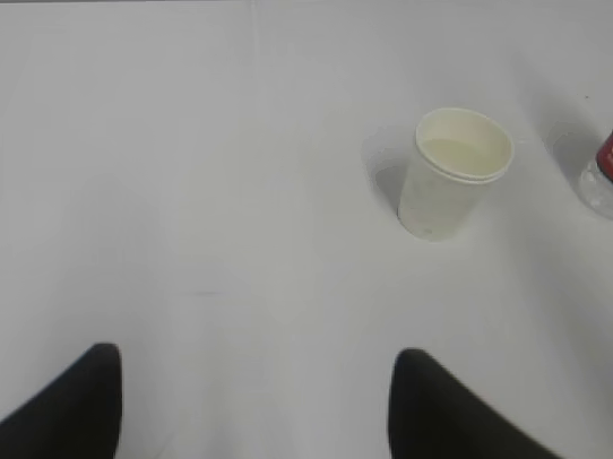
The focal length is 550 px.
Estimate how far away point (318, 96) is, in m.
0.567
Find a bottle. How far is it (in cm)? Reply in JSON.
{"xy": [596, 179], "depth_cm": 45.4}
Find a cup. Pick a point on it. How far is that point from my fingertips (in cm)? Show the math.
Where the fingertips would meet: at (261, 372), depth ≈ 12.0 cm
Cup: at (463, 154), depth ≈ 40.0 cm
Forward = object depth - fingertip depth = 40.0 - 12.0 = 28.0 cm
Right of the fingertips ≈ 15.0 cm
Down from the fingertips ≈ -8.3 cm
Total distance = √(forward² + right² + down²) = √(28.0² + 15.0² + (-8.3)²) = 32.8 cm
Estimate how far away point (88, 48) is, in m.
0.606
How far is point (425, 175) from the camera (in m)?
0.398
